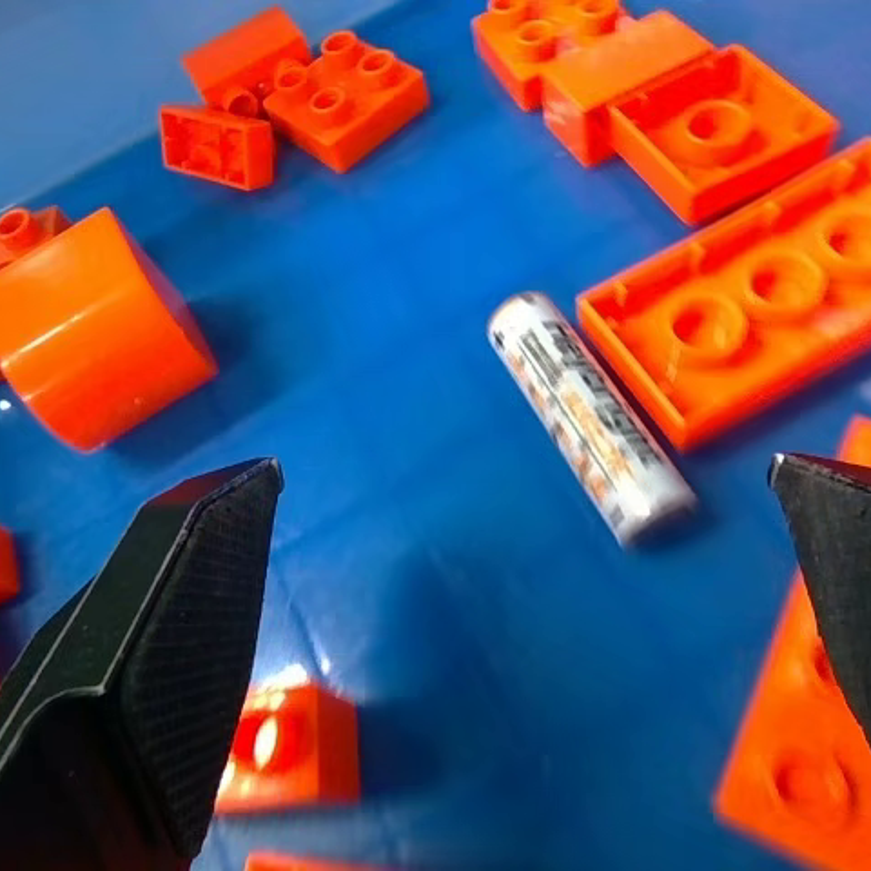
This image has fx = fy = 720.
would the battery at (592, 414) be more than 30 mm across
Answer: no
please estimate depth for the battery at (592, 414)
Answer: 0.120 m
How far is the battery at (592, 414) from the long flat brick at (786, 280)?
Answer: 0.045 m
